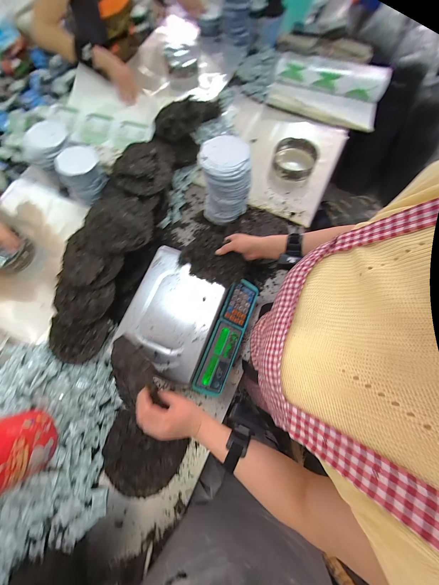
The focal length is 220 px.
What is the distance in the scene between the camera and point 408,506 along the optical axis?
0.15 metres

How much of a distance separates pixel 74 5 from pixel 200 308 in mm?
1360

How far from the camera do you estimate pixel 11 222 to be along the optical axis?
82.4 cm

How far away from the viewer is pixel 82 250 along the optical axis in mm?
675

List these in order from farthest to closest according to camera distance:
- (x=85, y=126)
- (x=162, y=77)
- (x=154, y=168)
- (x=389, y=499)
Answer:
(x=162, y=77) > (x=85, y=126) > (x=154, y=168) > (x=389, y=499)

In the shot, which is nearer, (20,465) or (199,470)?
(20,465)

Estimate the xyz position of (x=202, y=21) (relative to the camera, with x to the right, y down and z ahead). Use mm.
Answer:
(-93, -1488, 1210)

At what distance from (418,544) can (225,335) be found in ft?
1.58

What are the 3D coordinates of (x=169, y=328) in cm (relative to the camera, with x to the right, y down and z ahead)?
(-13.0, 9.3, 57.2)

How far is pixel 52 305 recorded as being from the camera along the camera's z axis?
0.69m

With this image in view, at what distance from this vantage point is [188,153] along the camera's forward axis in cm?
90.2

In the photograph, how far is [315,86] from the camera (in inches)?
40.66

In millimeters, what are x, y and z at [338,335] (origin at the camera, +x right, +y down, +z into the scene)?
(127, 46, 235)

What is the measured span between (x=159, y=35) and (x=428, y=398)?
2.03m

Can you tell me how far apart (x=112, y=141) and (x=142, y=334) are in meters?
0.87

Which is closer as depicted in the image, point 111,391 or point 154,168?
point 111,391

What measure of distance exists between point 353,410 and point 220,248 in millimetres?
442

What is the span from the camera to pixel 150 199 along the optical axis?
2.471ft

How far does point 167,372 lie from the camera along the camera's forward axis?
1.770 feet

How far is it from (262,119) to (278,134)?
9.6cm

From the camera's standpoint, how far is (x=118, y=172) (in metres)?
0.74

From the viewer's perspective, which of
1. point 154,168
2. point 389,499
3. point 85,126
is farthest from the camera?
point 85,126

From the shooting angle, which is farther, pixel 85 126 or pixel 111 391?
pixel 85 126
